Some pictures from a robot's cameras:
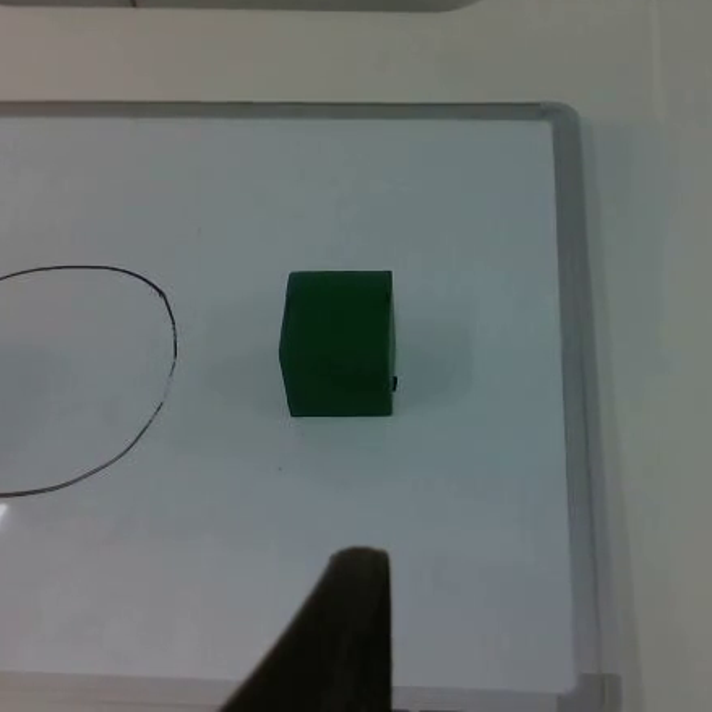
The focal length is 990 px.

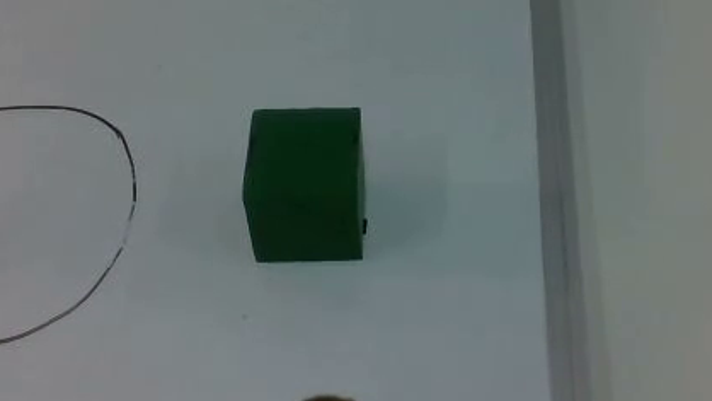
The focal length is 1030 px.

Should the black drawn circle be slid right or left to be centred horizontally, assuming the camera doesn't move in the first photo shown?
right

